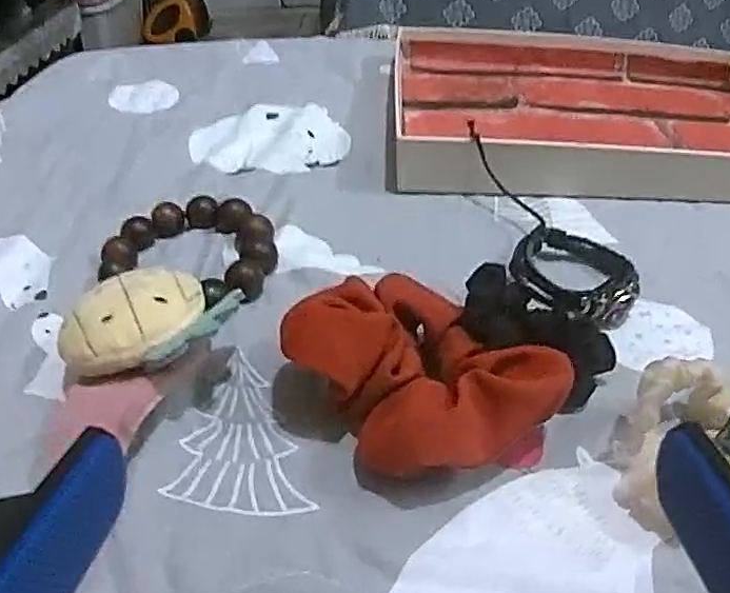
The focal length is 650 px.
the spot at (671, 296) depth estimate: 299 mm
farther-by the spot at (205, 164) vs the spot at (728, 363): 146 mm
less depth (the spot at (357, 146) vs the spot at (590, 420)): The spot at (590, 420)
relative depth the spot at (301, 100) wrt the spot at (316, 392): 225 mm
